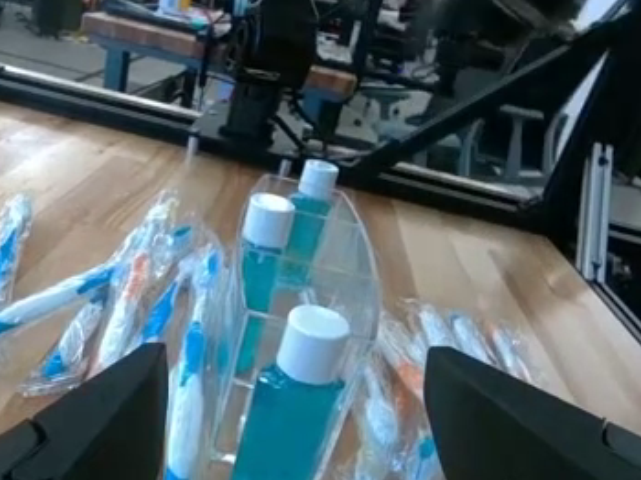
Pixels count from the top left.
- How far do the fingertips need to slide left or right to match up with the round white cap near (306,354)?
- For the round white cap near (306,354): 0.5 in right.
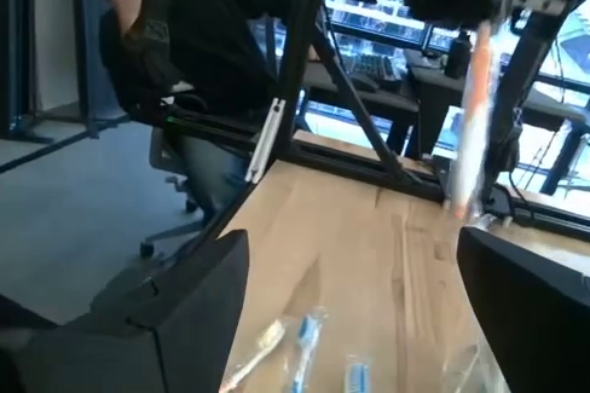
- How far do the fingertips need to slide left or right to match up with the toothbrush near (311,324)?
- For the toothbrush near (311,324): 0.9 in left.
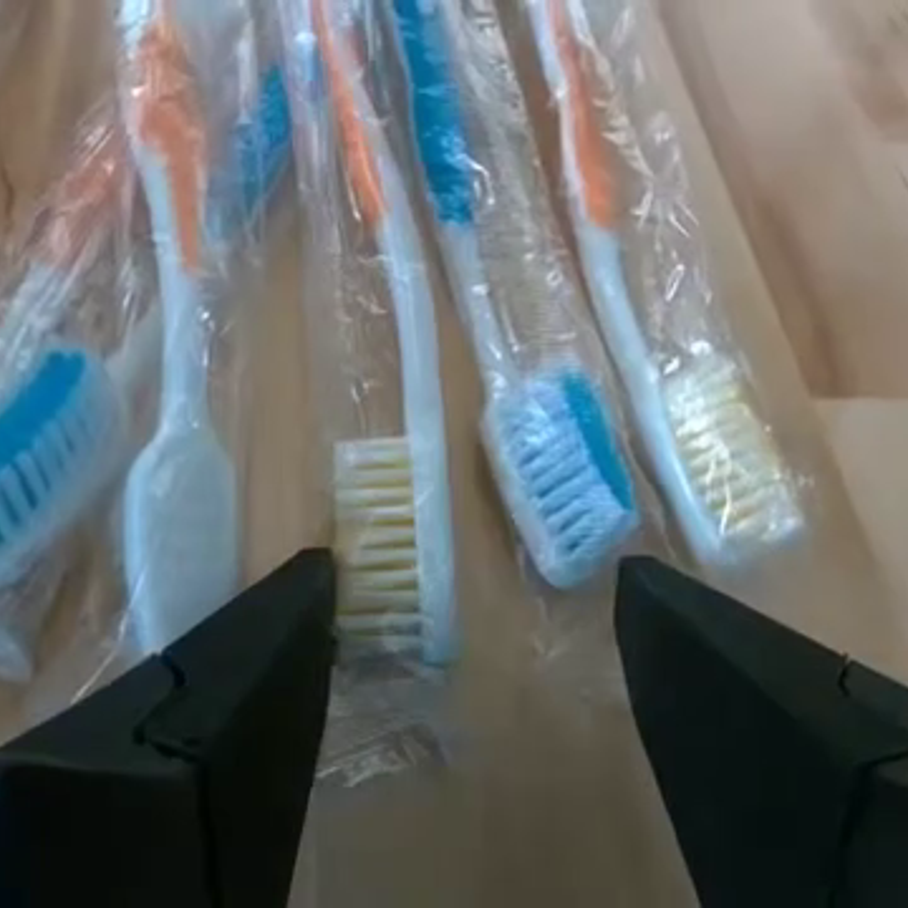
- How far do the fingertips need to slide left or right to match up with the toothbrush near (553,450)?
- For the toothbrush near (553,450): 0.5 in right.
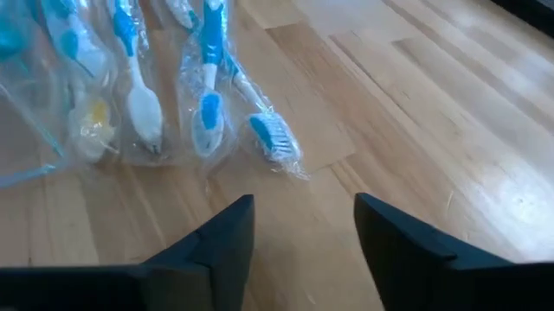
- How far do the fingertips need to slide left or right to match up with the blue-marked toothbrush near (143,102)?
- For the blue-marked toothbrush near (143,102): 2.9 in left.
